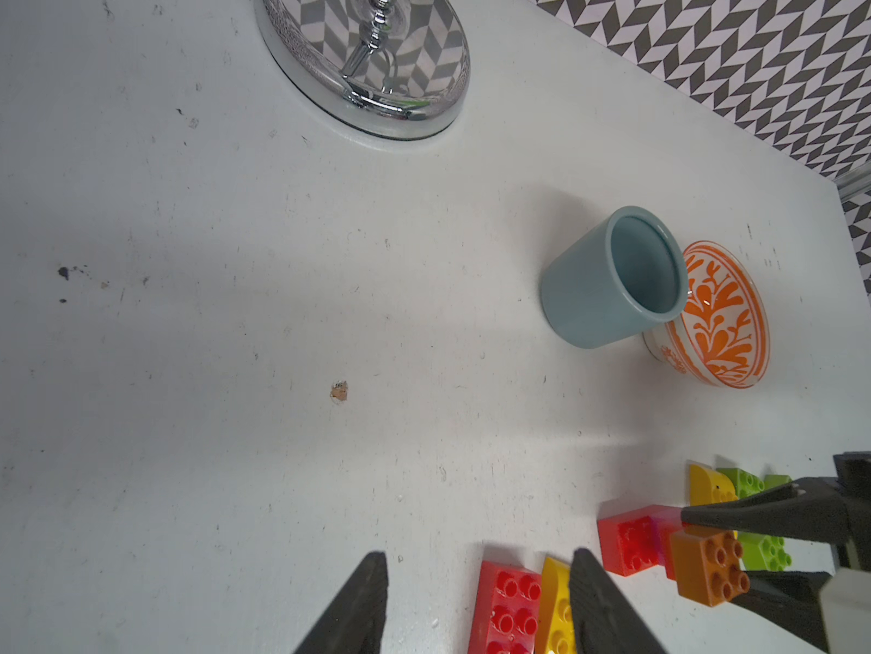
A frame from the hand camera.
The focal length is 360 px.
The Euclidean distance from the gripper fingertips to the bowl at <721, 316> is 34.8 cm.
The fingertips would draw level with the pink brick at <665, 526> after a forward move of 11.2 cm.
Compared with the jaws, the pink brick at <665, 526> is off to the right.
